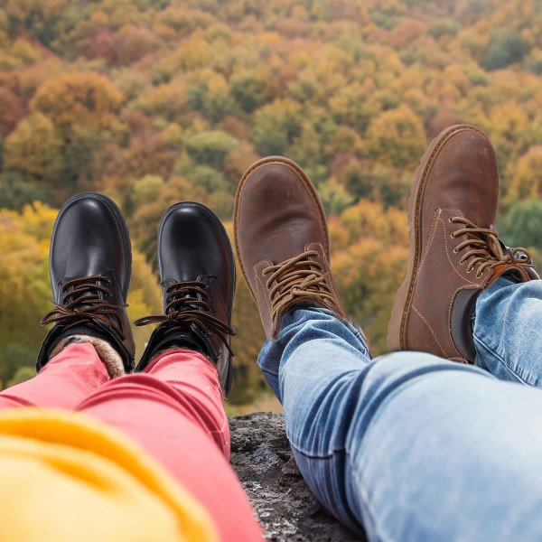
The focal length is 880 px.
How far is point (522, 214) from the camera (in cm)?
143.8
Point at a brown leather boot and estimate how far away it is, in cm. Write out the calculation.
Location: (451, 246)
Edges: (434, 352), (471, 126)
Size in pixels = √((471 - 434)² + (352 - 126)²) = 229 px
True size ≈ 27.0 cm
Distance from the camera = focal length · true size / size in pixels = 880 · 27.0 / 229 = 103.8 cm
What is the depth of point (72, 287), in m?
1.09
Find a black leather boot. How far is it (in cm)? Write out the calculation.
Location: (193, 288)
Edges: (190, 201), (224, 393)
Size in pixels = √((224 - 190)² + (393 - 201)²) = 195 px
True size ≈ 25.4 cm
Distance from the camera = focal length · true size / size in pixels = 880 · 25.4 / 195 = 114.6 cm
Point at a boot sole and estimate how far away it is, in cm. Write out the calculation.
Location: (415, 239)
Edges: (391, 350), (442, 131)
Size in pixels = √((442 - 391)² + (350 - 131)²) = 225 px
True size ≈ 26.9 cm
Distance from the camera = focal length · true size / size in pixels = 880 · 26.9 / 225 = 105.2 cm
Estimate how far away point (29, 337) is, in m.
1.26
